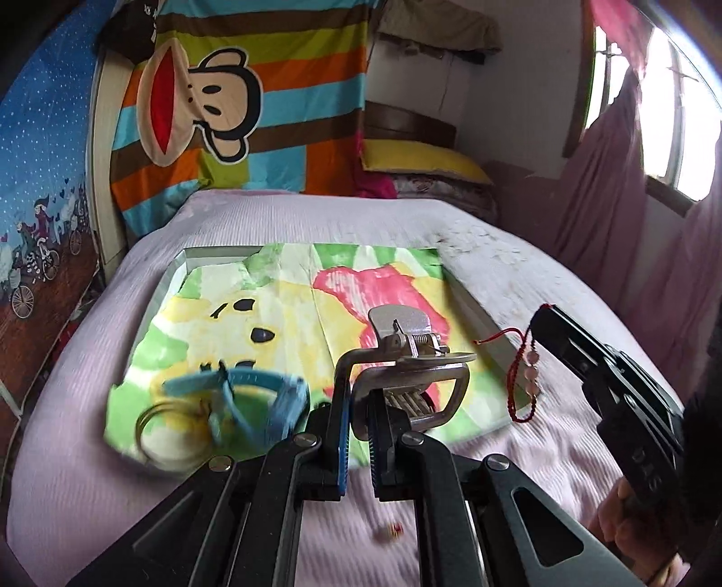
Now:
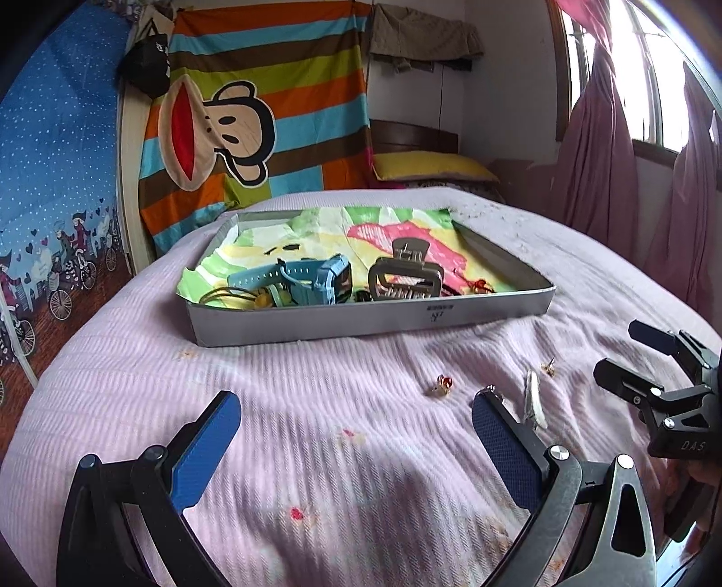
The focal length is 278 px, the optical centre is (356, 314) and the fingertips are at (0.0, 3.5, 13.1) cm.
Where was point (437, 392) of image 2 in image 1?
[387, 536]
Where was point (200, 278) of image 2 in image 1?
[131, 389]
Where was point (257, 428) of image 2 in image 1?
out of view
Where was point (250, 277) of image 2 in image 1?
[189, 387]
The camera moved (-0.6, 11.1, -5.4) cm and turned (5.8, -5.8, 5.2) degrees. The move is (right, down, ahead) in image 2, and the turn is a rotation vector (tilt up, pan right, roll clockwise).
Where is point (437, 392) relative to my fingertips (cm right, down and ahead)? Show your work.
In image 1: (387, 536)
Lens distortion: too large to triangulate
Estimated depth ≈ 18.1 cm
Right of the camera ≈ 5.6 cm
Down from the camera ≈ 5.4 cm
Offset = (right, down, depth) - fingertips = (5.6, 5.4, 18.1) - (0.0, 3.5, 13.1) = (5.6, 1.9, 5.0) cm
Between the fingers? no
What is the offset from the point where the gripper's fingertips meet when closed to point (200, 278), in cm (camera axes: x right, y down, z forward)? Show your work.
In image 1: (131, 389)
Lens distortion: too large to triangulate
Estimated depth ≈ 20.3 cm
Right of the camera ≈ -12.9 cm
Down from the camera ≈ -3.0 cm
Offset = (right, down, depth) - fingertips = (-12.9, -3.0, 20.3) - (0.0, 3.5, 13.1) = (-12.9, -6.5, 7.2) cm
Between the fingers? no
